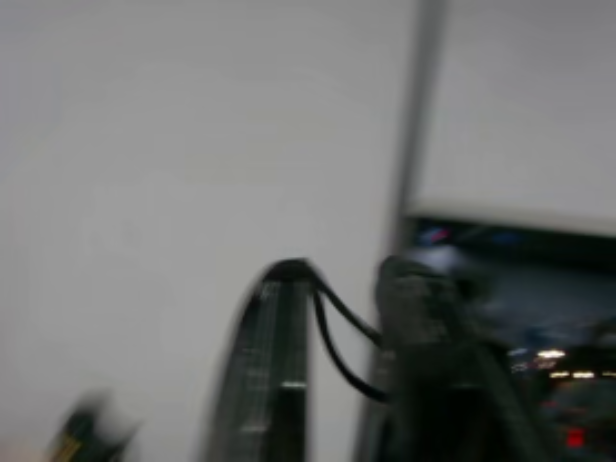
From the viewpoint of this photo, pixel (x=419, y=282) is eight centimetres away.
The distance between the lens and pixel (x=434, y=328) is seven centimetres.
